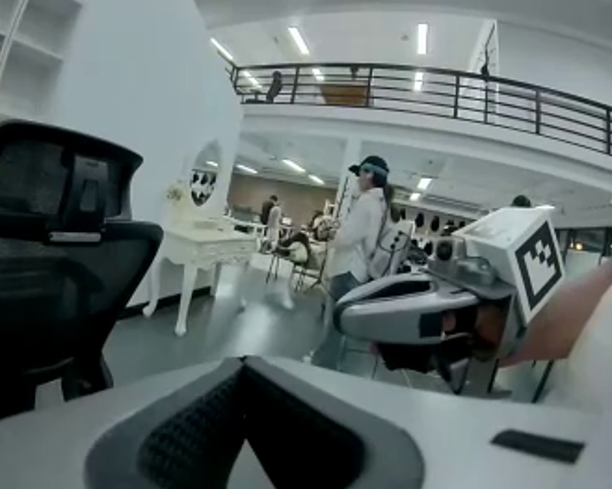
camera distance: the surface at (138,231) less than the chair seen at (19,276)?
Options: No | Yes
No

